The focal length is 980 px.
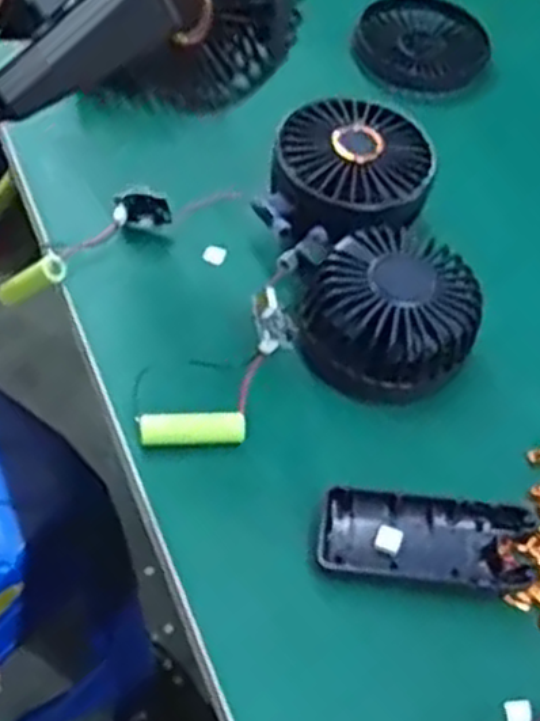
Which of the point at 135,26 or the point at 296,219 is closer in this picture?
the point at 135,26

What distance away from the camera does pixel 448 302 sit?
488 mm

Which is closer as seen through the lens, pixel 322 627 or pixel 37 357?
pixel 322 627

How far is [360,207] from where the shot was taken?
0.529m

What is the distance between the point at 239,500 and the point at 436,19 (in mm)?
375

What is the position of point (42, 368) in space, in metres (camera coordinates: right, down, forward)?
(-0.328, 0.012, 1.398)

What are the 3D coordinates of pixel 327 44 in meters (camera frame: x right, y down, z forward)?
(0.035, -0.197, 0.651)

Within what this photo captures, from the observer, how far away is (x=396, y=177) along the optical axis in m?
0.539

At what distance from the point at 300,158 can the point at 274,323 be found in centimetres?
10.5

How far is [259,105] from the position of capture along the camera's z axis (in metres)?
0.623

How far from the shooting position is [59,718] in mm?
908

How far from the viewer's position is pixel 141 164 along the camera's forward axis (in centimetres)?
60.6

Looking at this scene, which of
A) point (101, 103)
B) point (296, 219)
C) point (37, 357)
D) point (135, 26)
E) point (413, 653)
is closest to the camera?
point (135, 26)

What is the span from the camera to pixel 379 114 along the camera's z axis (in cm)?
56.4

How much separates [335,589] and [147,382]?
13.6 cm

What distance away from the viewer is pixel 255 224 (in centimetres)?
55.0

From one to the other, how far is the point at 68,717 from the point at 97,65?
2.412ft

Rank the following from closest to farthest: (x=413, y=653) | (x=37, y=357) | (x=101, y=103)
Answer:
(x=413, y=653) → (x=101, y=103) → (x=37, y=357)

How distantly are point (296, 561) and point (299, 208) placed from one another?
0.613ft

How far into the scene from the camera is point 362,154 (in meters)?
0.545

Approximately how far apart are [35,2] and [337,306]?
0.210 m

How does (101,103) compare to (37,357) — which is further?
(37,357)

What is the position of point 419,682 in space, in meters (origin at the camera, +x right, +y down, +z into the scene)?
(0.070, 0.149, 0.445)
